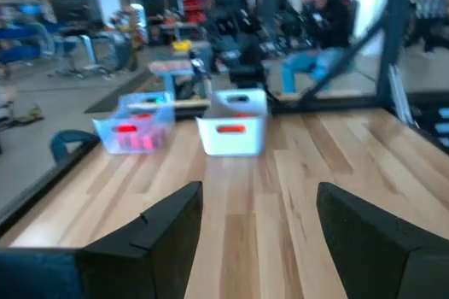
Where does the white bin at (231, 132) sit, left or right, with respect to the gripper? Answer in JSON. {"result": "left"}
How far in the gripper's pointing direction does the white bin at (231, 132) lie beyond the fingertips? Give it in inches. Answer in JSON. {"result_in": 16.4}
